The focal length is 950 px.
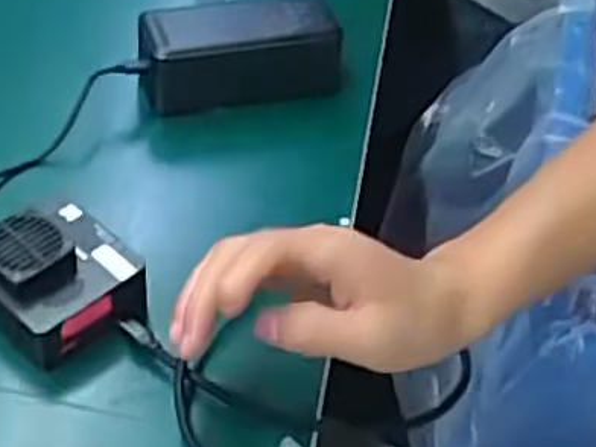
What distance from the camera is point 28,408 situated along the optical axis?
1.524 feet

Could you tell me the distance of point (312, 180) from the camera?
2.142ft

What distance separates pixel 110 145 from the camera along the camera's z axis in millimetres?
616

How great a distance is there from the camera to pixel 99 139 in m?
0.61

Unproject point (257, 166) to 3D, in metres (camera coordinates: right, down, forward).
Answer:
(-0.027, -0.038, 0.640)

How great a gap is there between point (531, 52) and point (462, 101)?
86 mm

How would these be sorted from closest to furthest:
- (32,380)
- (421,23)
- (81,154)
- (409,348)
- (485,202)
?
(409,348) < (32,380) < (81,154) < (485,202) < (421,23)

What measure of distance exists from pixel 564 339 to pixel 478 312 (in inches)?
3.77

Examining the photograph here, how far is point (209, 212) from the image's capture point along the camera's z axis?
2.089 ft

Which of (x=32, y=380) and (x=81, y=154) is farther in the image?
(x=81, y=154)

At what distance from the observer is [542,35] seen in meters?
0.74

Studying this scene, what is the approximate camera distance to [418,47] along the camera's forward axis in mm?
1085

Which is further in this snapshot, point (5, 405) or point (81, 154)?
point (81, 154)

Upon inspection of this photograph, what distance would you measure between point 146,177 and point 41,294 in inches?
6.21

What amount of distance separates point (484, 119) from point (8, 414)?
0.47 metres

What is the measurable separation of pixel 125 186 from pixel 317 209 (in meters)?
0.14

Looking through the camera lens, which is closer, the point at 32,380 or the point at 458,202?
the point at 32,380

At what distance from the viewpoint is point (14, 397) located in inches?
18.48

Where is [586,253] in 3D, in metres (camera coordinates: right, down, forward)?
(0.143, 0.015, 0.483)

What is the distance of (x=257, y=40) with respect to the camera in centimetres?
62.0

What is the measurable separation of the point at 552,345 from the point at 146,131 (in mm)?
287

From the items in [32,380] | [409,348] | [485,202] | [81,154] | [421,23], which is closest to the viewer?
[409,348]

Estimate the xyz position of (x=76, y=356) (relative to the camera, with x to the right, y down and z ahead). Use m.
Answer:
(-0.114, 0.069, 0.483)
